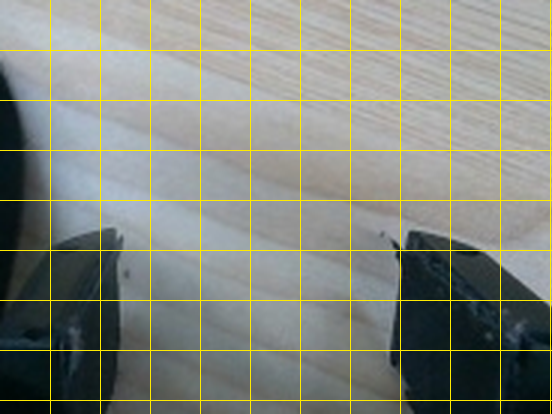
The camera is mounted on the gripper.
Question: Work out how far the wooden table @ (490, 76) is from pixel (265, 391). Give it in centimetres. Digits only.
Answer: 8.4

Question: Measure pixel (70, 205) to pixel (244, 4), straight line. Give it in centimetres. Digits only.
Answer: 6.1

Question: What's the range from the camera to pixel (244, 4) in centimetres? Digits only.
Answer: 14.8

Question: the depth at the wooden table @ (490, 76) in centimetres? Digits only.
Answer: 14.7

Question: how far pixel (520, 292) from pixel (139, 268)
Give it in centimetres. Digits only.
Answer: 6.4

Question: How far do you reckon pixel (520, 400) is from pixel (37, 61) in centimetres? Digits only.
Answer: 11.1

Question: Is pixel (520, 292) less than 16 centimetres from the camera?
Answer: Yes

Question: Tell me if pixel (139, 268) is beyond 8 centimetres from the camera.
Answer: Yes

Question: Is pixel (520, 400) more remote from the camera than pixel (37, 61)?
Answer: No

